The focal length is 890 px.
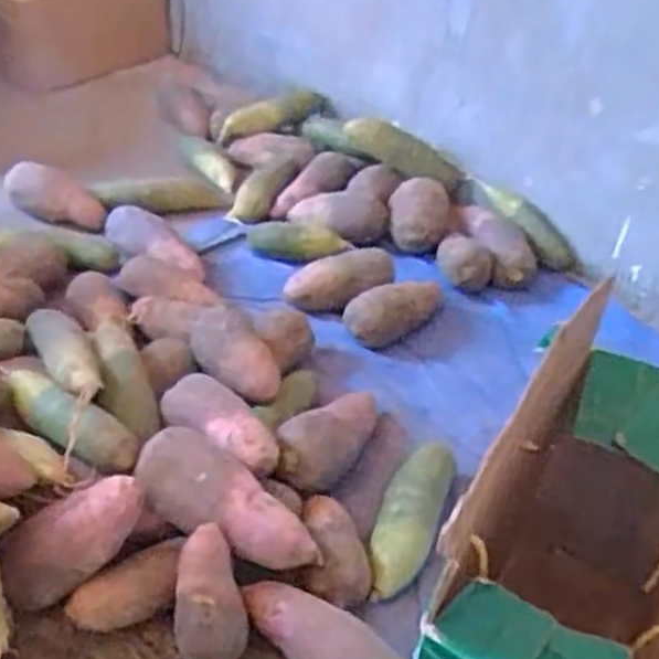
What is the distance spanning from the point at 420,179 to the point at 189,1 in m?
0.55

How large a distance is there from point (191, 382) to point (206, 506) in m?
0.18

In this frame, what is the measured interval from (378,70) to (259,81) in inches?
9.96

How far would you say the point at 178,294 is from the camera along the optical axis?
1117 millimetres

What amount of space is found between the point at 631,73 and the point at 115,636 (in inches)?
37.30

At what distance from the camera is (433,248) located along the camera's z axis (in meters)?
1.30

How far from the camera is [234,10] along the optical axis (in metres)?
1.53

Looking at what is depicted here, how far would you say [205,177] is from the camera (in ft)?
4.65

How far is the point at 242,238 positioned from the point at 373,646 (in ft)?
2.30

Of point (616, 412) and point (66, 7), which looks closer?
point (616, 412)

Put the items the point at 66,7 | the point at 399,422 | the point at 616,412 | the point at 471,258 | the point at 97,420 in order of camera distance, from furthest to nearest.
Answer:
1. the point at 66,7
2. the point at 471,258
3. the point at 399,422
4. the point at 97,420
5. the point at 616,412

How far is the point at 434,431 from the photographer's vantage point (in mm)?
1070

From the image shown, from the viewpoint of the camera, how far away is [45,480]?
31.41 inches

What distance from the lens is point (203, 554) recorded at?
0.79 meters

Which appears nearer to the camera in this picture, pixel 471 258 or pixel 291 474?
pixel 291 474

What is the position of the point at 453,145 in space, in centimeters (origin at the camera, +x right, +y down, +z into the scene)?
(20.0, -29.8, 145.0)

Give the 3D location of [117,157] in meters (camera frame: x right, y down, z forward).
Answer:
(-0.364, -0.295, 1.523)

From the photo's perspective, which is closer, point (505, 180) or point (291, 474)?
point (291, 474)

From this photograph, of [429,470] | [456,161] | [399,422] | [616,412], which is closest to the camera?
[616,412]

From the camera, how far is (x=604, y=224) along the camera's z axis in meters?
1.24

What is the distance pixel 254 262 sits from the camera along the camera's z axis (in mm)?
1279

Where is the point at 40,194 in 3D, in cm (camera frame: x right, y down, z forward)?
(-41.7, -19.4, 127.7)

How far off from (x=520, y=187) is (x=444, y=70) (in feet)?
0.72
